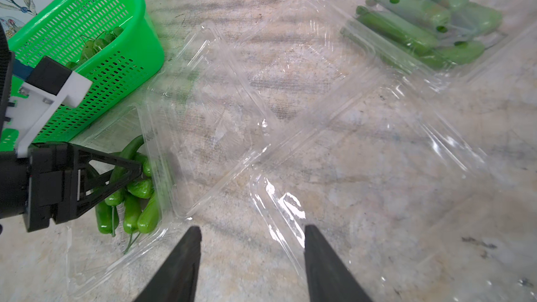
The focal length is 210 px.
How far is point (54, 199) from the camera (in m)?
0.186
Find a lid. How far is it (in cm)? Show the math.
Location: (205, 126)
Opposite edges: (147, 150), (249, 86)
Size in the image = √((249 − 147)² + (150 − 86)²) = 120 px
True size ≈ 17.8 cm
Distance = focal length × true size / size in the image = 210 × 17.8 / 120 = 31.1 cm
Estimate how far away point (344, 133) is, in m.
0.235
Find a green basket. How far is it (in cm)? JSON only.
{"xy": [103, 2], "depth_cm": 45.3}
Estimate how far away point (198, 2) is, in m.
0.433
